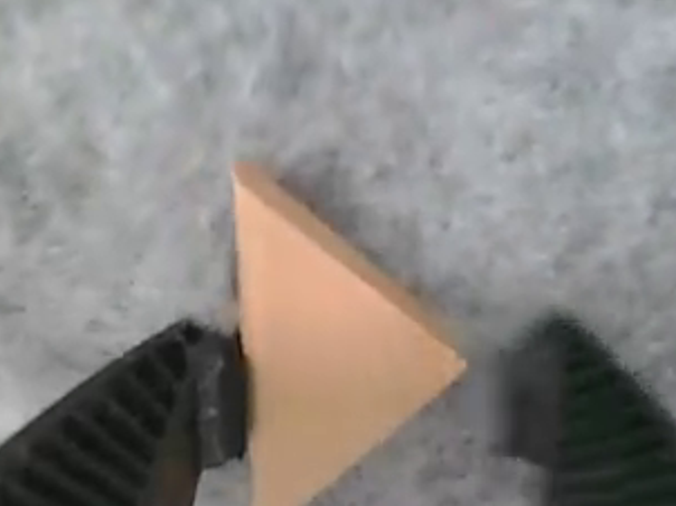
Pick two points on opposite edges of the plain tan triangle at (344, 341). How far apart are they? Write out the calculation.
Real size ~ 2.3 cm
Edges: (245, 348), (451, 335)
Size in pixels = sqrt((451 - 245)**2 + (348 - 335)**2) = 206 px
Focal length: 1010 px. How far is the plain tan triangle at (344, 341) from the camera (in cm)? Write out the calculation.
Depth = focal length * real size / size in pixels = 1010 * 2.3 / 206 = 11.3 cm
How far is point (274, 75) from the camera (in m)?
0.103
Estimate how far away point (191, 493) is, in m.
0.109
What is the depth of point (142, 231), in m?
0.110
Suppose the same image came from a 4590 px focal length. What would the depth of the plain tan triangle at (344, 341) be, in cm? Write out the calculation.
Depth = focal length * real size / size in pixels = 4590 * 2.3 / 206 = 51.2 cm
